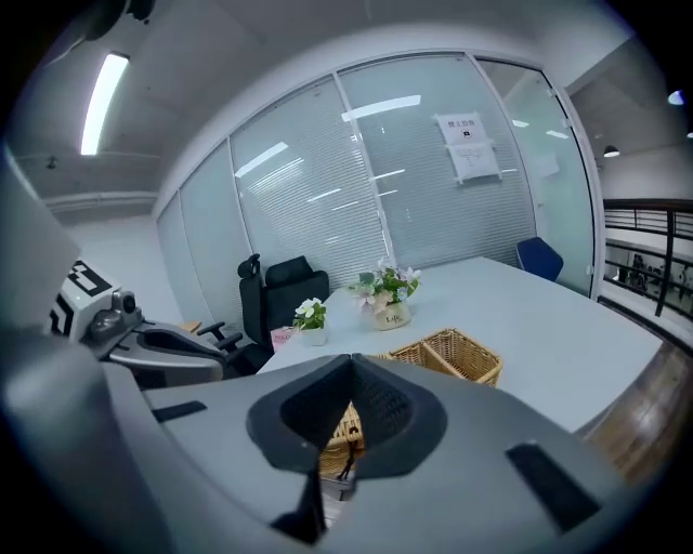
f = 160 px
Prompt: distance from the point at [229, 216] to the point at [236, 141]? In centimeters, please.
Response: 72

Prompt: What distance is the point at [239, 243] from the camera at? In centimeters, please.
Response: 130

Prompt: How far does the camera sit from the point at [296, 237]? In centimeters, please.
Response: 116

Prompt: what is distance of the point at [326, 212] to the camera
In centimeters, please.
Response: 107

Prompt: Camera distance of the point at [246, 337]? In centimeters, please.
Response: 135

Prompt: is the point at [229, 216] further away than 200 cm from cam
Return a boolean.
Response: False

